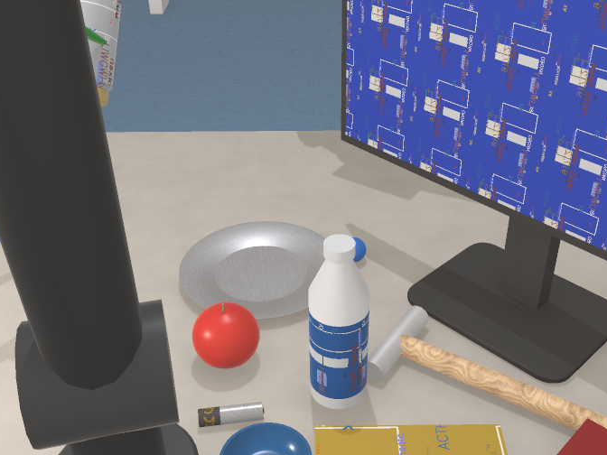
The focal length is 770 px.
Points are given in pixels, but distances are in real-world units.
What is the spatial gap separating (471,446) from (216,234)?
470 millimetres

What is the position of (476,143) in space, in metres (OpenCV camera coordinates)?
(0.194, -0.094, 0.859)

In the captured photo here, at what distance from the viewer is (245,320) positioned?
0.826 m

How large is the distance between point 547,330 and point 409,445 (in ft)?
0.822

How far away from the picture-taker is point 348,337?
744 mm

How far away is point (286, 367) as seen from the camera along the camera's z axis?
85.1cm

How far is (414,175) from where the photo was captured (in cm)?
119.5

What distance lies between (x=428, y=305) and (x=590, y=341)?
18.7 cm

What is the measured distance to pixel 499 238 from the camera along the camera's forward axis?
3.438ft

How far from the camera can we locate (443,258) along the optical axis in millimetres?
1013

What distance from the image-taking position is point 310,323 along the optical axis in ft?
2.495

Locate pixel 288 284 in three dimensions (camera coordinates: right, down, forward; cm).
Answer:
(-1.9, 7.2, 96.7)

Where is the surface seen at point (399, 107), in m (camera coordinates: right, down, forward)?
(0.116, -0.144, 0.925)

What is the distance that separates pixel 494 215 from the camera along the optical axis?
43.18 inches

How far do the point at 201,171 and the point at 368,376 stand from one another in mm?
514

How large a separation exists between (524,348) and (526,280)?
8.7 cm

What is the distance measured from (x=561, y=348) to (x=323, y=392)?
0.277m

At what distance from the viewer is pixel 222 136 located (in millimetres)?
1315
